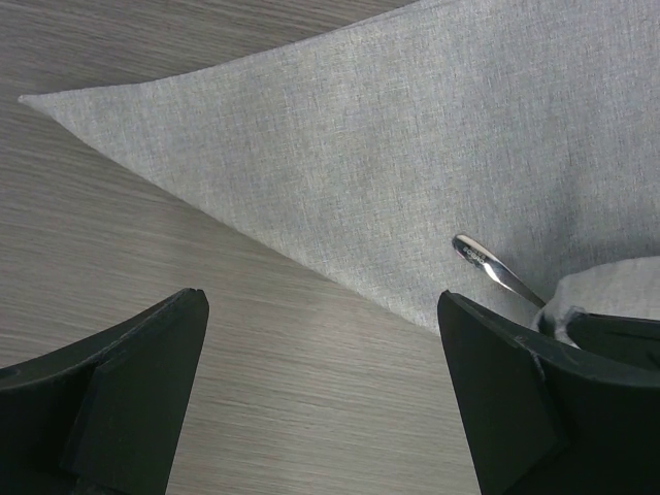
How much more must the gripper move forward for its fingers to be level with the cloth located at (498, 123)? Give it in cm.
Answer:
around 15.4 centimetres
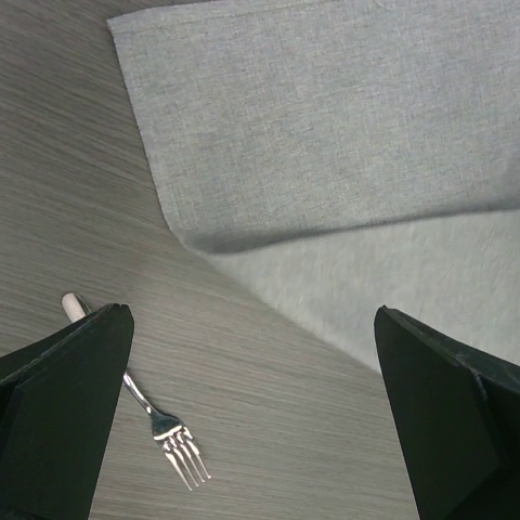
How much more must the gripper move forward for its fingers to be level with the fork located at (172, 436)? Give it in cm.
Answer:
around 2.0 centimetres
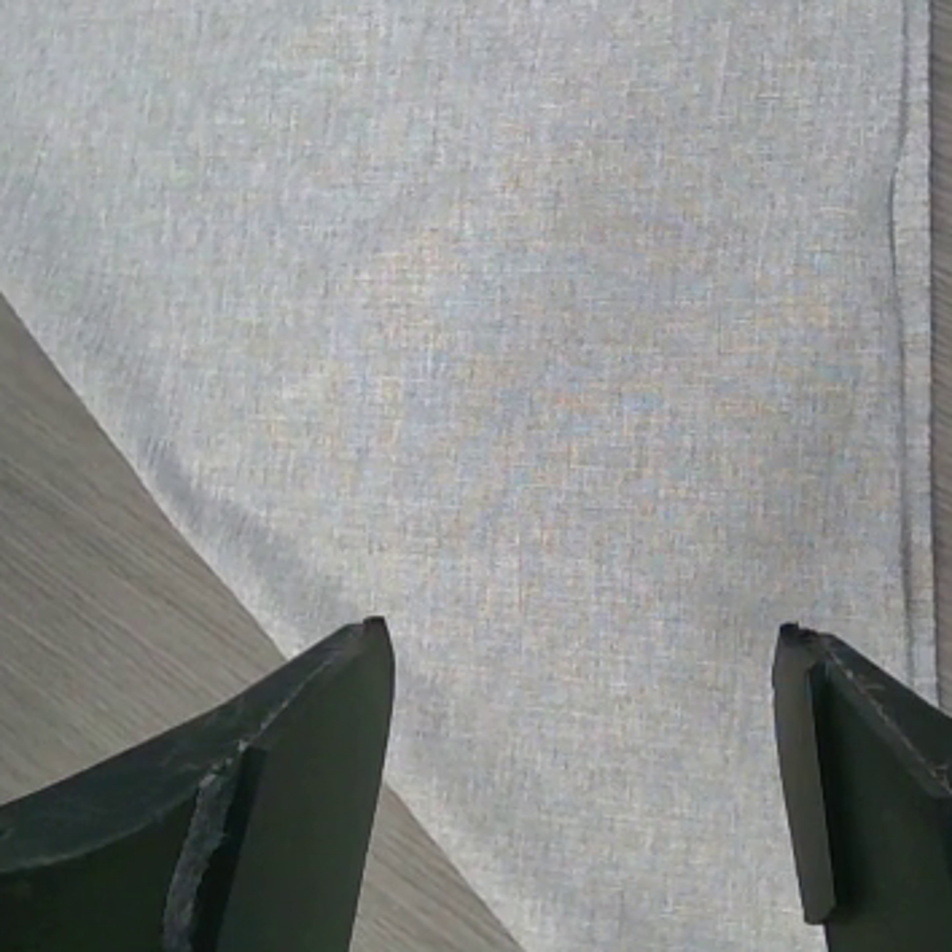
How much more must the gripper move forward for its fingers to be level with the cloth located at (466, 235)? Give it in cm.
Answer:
around 20.9 centimetres
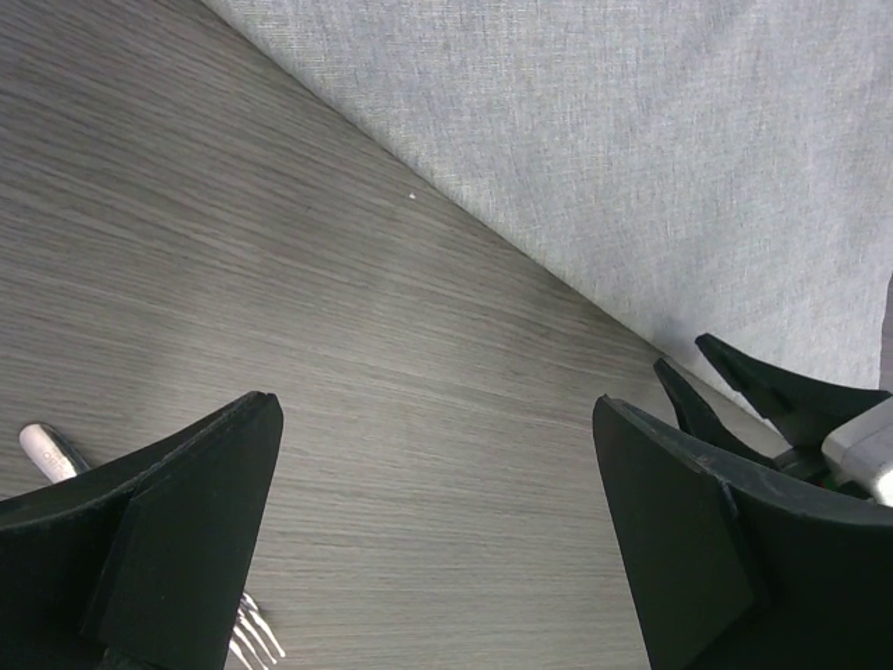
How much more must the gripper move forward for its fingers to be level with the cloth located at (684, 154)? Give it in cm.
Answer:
around 20.7 centimetres
